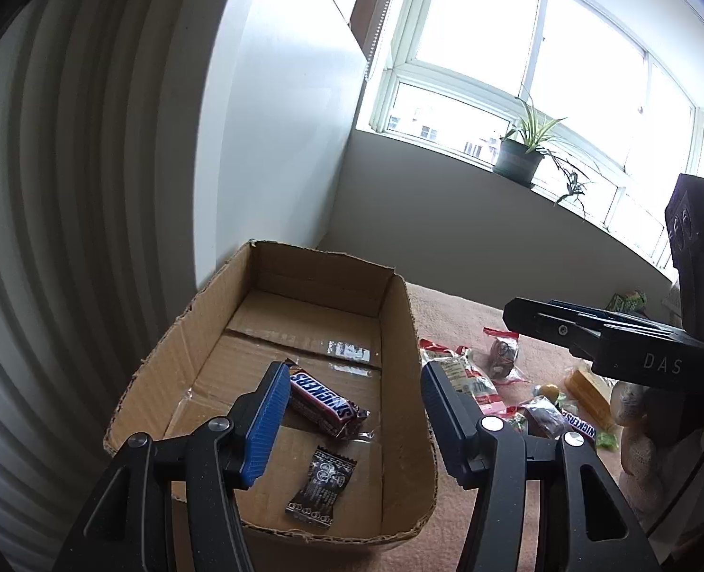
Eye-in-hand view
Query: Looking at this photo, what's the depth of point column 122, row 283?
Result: around 22.9 cm
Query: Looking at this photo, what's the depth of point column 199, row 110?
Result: around 14.1 cm
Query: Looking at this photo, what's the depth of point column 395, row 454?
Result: around 17.0 cm
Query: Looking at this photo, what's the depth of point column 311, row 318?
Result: around 30.4 cm
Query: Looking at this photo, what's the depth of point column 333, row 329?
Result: around 29.7 cm
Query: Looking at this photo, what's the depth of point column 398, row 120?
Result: around 135.2 cm
